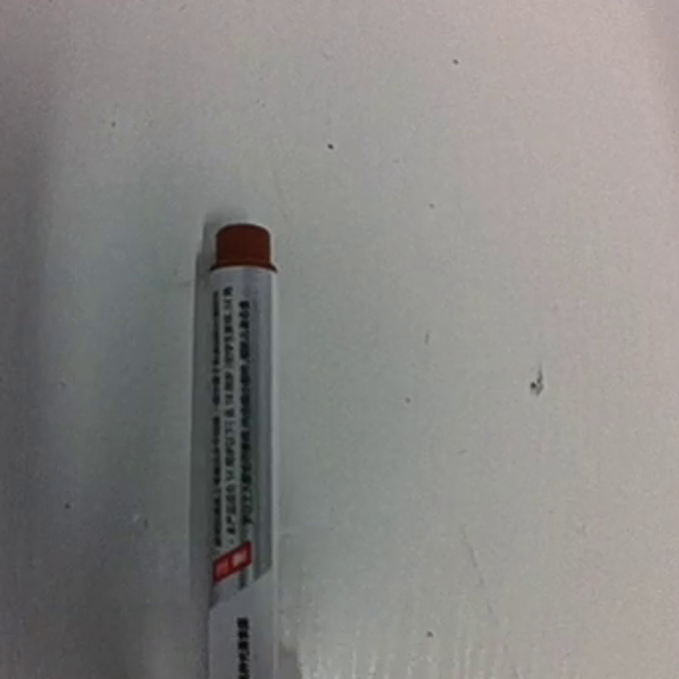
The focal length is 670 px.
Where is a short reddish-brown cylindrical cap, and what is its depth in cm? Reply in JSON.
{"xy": [240, 242], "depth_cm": 11.0}
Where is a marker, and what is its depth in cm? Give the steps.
Position in the image: (240, 282)
Endpoints: (210, 557), (276, 557)
Size in pixels = 276 - 210 = 66 px
Actual size: about 1.0 cm
Distance from the camera = focal length * actual size / size in pixels = 670 * 1.0 / 66 = 10.2 cm
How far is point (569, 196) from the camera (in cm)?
13.5
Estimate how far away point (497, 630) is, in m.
0.12
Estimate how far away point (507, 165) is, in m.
0.13
